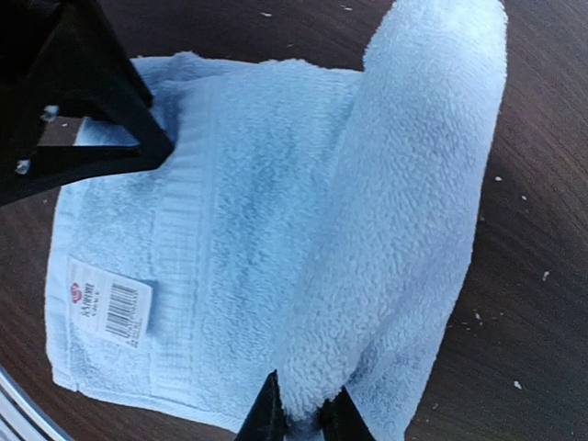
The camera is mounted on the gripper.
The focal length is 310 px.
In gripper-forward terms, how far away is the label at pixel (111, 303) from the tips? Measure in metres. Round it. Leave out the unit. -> 0.03
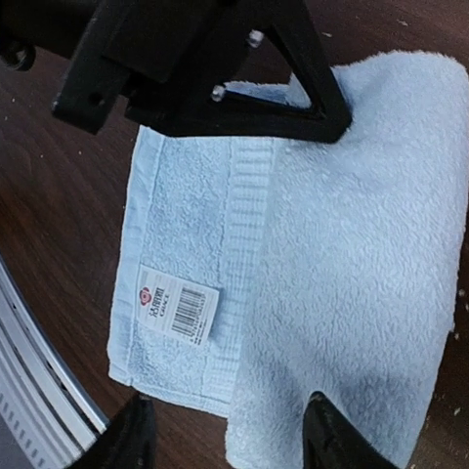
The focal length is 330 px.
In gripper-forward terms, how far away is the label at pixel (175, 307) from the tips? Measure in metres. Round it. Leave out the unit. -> 0.07
